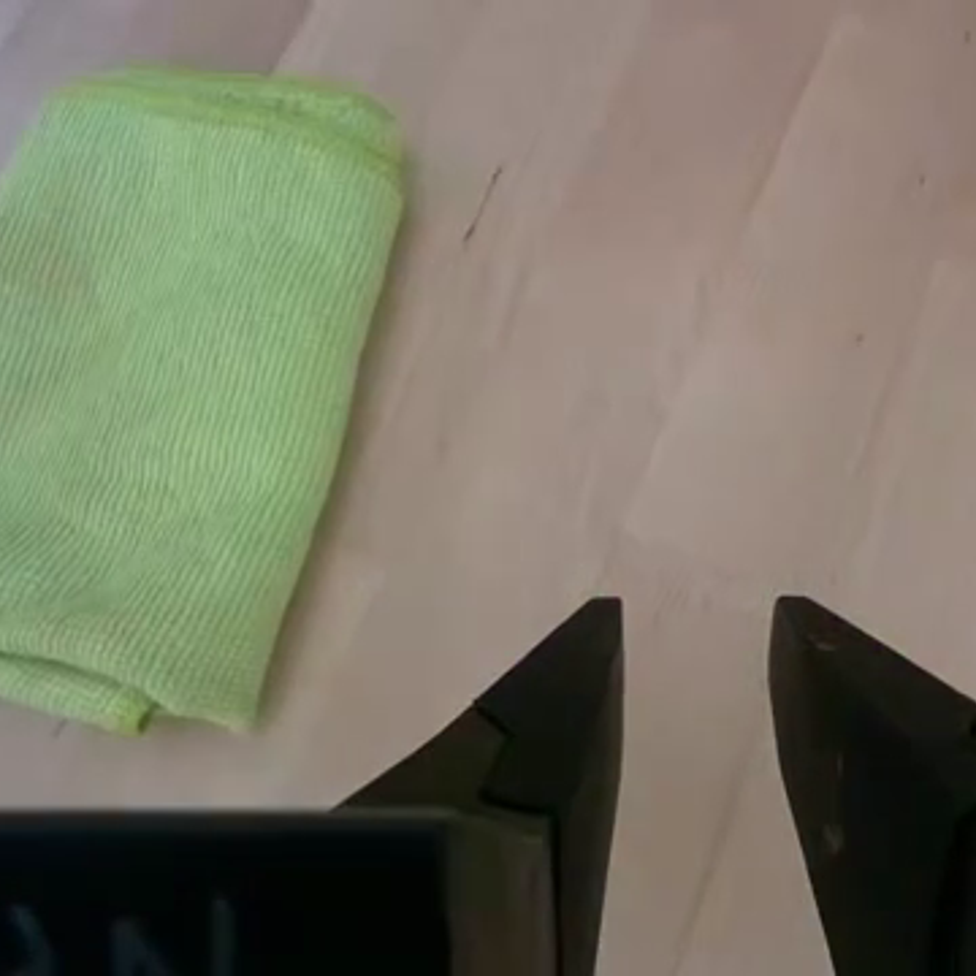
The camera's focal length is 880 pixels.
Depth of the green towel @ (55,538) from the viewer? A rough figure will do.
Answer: ~19cm
